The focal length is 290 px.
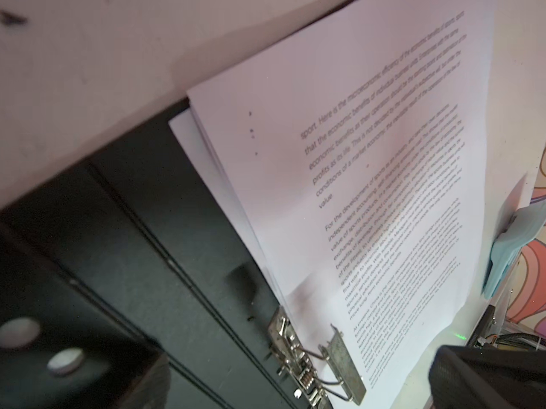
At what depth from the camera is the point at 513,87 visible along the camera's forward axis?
274mm

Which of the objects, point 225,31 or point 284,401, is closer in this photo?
point 225,31

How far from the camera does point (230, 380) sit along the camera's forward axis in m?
0.123

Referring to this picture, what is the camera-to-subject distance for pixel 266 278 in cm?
12.1

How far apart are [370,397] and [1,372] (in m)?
0.244

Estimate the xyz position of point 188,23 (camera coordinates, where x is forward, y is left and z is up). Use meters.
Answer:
(0.080, 0.022, 0.046)

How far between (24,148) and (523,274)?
0.913 meters

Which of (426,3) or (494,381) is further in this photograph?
(426,3)

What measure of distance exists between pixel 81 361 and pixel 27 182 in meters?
0.048

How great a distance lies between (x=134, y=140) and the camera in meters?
0.078

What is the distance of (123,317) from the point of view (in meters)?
0.088

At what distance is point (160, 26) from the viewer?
76 mm

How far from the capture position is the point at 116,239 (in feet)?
0.268

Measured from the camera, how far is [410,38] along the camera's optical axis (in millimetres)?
143

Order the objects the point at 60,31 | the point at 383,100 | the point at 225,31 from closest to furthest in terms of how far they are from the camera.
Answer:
the point at 60,31 → the point at 225,31 → the point at 383,100

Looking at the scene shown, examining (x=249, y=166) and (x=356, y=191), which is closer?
(x=249, y=166)

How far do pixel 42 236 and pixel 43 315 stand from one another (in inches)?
0.78

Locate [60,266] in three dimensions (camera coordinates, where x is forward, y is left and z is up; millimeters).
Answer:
(75, 52, -15)

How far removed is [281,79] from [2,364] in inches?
4.14

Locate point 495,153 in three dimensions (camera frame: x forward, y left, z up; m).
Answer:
(0.291, -0.240, 0.051)

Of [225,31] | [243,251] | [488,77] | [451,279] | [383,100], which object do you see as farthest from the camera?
[451,279]

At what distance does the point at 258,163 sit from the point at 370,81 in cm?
7.1

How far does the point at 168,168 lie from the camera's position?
0.085 metres
